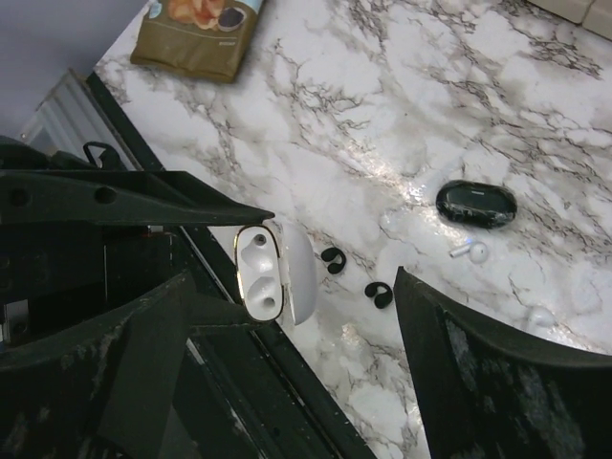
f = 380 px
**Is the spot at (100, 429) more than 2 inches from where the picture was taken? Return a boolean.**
true

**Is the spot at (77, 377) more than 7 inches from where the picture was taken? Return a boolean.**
false

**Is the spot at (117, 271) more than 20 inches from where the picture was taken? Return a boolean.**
false

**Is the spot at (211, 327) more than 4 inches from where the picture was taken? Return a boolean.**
true

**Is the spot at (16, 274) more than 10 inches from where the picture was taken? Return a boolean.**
false

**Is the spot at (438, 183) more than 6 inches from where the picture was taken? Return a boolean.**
true

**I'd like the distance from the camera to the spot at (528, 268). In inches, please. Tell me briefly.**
The depth of the spot at (528, 268) is 12.7 inches.

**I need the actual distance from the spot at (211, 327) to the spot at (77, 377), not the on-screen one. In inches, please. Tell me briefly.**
Straight-line distance, the spot at (211, 327) to the spot at (77, 377): 5.1 inches.

